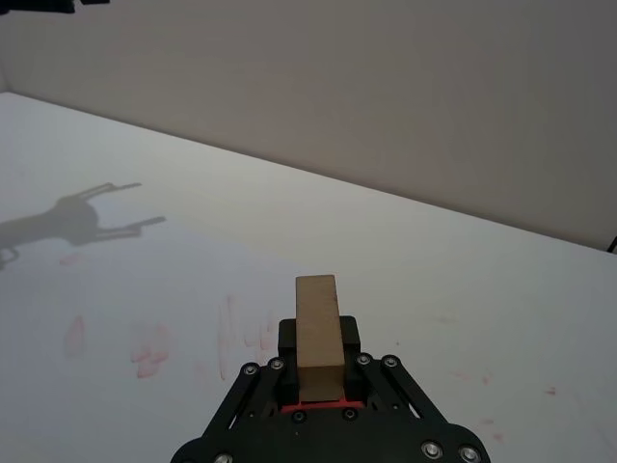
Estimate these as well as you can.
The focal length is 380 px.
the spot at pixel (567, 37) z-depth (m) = 0.345
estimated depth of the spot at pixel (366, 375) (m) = 0.137
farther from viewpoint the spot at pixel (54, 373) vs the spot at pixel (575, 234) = spot at pixel (575, 234)
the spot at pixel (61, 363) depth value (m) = 0.251
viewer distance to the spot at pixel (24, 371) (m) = 0.244
